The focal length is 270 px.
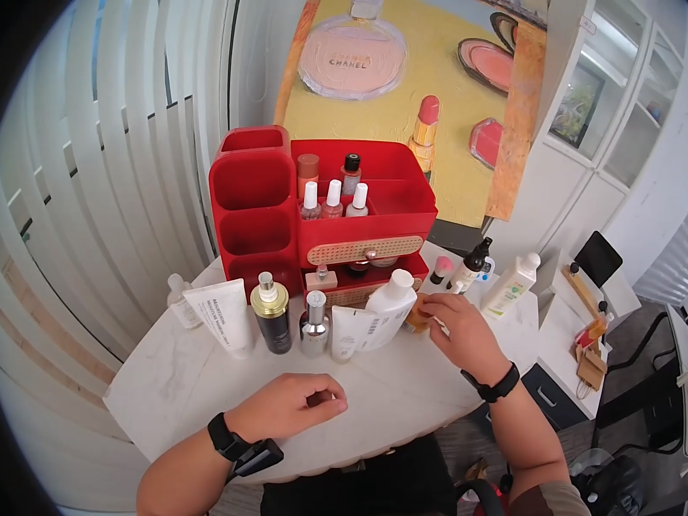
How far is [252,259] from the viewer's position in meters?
0.407

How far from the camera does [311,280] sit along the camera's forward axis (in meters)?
0.386

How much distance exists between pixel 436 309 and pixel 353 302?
0.137 metres

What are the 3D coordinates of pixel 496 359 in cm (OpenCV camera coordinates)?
(20.2, 13.9, 29.4)

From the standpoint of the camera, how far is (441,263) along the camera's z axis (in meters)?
0.497

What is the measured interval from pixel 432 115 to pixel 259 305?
857 mm

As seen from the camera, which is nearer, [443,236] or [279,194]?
[279,194]

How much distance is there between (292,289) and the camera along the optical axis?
468mm

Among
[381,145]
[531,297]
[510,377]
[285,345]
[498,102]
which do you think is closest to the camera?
[510,377]

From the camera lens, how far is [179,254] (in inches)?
28.11

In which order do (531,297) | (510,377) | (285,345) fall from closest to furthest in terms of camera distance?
1. (510,377)
2. (285,345)
3. (531,297)

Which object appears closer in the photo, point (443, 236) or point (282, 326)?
point (282, 326)

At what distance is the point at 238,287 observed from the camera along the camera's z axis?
279 mm

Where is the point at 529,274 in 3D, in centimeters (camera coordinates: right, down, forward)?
(33.9, 2.9, 39.8)

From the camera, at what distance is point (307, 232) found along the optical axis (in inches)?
14.22

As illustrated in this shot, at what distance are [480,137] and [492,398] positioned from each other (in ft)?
2.968

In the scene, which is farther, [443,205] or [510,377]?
[443,205]

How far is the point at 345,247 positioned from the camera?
396 millimetres

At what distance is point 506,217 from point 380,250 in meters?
0.876

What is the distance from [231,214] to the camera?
0.355 metres

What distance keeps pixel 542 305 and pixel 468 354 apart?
0.932m

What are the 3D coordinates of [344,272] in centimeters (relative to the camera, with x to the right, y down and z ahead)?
(0.1, 2.6, 47.3)

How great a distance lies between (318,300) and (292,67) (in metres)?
0.885
